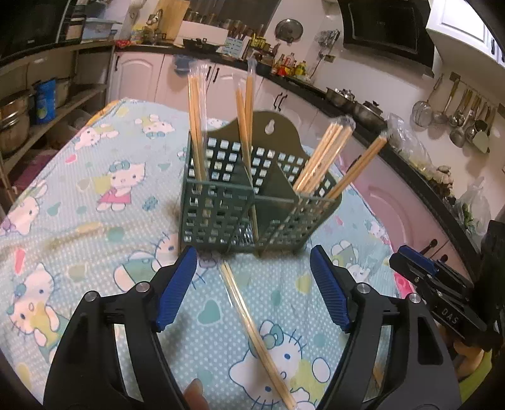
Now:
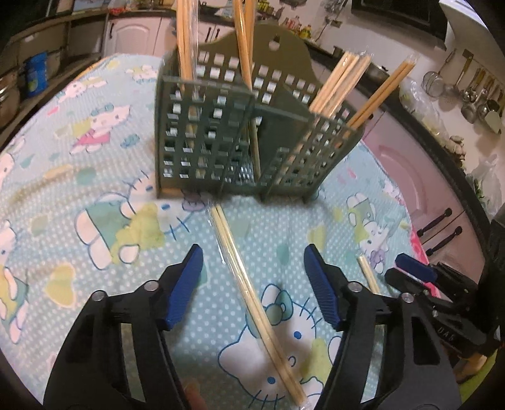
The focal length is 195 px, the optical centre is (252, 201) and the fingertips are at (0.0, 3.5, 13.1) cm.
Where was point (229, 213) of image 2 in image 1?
[234, 268]
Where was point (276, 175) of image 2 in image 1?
[271, 237]
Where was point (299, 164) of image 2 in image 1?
[288, 229]
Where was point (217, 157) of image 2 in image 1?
[226, 229]
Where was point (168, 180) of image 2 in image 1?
[187, 243]
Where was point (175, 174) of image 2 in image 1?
[193, 239]
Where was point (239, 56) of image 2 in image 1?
[241, 142]
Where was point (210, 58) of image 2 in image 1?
[217, 143]
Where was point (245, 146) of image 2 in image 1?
[246, 221]
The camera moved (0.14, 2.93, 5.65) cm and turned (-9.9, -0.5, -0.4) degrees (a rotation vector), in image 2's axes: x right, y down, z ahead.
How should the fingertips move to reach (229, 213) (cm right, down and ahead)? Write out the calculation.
Same point in image 1: (234, 268)
Lens distortion: too large to triangulate
Depth by eye ≈ 17.9 cm
Right of the camera = (x - centre x) * depth / focal length = (229 - 252) * 17.9 / 195 = -2.1 cm
Down from the camera = (y - centre y) * depth / focal length = (213 - 201) * 17.9 / 195 = 1.1 cm
From the fingertips = (right, down, depth) - fingertips = (-2.1, 1.1, 17.9) - (0.0, 3.5, 13.1) = (-2.1, -2.4, 4.8) cm
Between the fingers? no
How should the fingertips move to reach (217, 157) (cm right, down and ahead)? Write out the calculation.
Same point in image 1: (226, 229)
Lens distortion: small
Corrected for the turn = (226, 229) rotated by (9.9, 0.5, 0.4) degrees = (228, 195)
Shift in y = 195 - 157 = 38 px
Pixels from centre = 195 - 201 = -6 px
Depth = (focal length * move down - pixels from centre * move ahead) / shift = (195 * 2.93 - (-6) * 5.65) / 38 = (571.35 - (-33.9)) / 38 = 605.25 / 38 = 15.9 cm
Right of the camera = (x - centre x) * depth / focal length = (217 - 252) * 15.9 / 195 = -2.9 cm
Down from the camera = (y - centre y) * depth / focal length = (157 - 201) * 15.9 / 195 = -3.6 cm
From the fingertips = (right, down, depth) - fingertips = (-2.9, -3.6, 15.9) - (0.0, 3.5, 13.1) = (-2.9, -7.1, 2.8) cm
Between the fingers? no
